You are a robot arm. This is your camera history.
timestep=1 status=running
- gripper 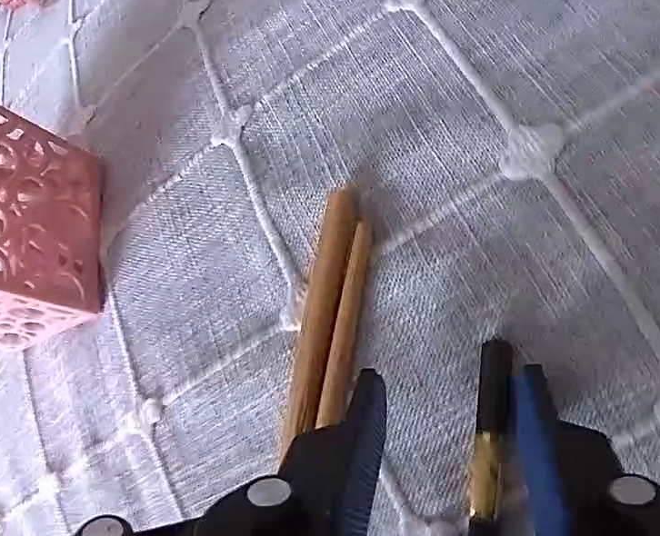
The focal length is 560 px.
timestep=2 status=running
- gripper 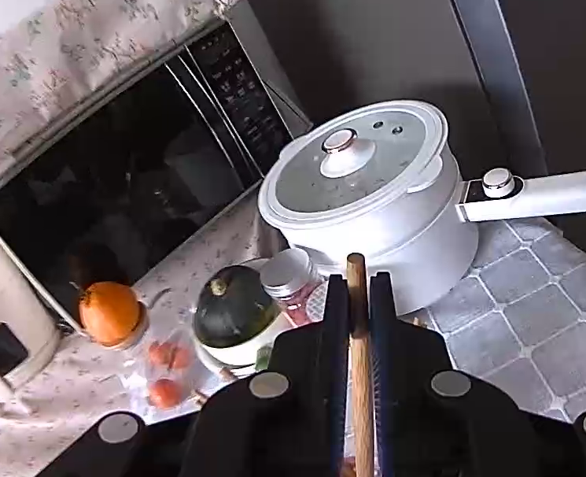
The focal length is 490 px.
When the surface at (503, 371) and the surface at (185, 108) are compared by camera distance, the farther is the surface at (185, 108).
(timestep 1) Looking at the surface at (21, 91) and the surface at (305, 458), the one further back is the surface at (21, 91).
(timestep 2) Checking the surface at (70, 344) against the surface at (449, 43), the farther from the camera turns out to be the surface at (70, 344).
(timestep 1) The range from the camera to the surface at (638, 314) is 10.6 centimetres.
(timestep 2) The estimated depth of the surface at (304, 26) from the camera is 83.1 centimetres.
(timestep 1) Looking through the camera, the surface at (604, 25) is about 12.2 centimetres away.
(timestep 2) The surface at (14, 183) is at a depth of 56.1 centimetres.
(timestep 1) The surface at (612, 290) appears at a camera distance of 11.0 centimetres.
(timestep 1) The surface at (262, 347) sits 15.5 centimetres from the camera.
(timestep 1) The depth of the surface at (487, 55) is 13.8 centimetres.
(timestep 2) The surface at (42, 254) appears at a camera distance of 60.8 centimetres.
